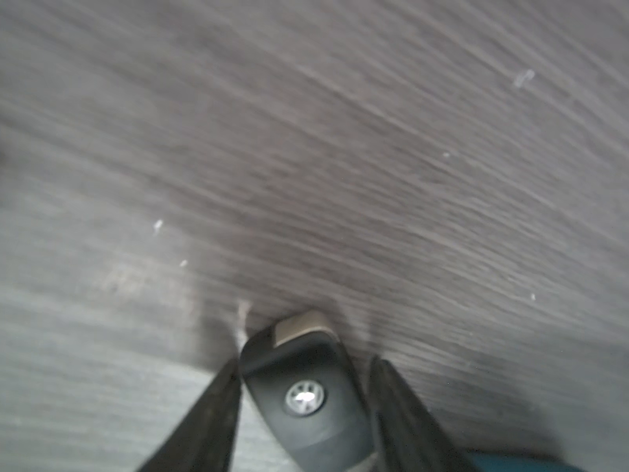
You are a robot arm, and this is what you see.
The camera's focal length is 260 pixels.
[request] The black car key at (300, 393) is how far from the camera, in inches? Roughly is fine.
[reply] 3
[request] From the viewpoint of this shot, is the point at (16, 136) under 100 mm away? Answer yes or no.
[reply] yes
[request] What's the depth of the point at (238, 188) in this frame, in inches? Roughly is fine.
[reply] 3
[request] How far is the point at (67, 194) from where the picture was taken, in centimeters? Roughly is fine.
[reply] 7
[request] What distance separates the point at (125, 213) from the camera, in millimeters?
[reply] 70
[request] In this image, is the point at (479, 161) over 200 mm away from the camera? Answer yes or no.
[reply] no
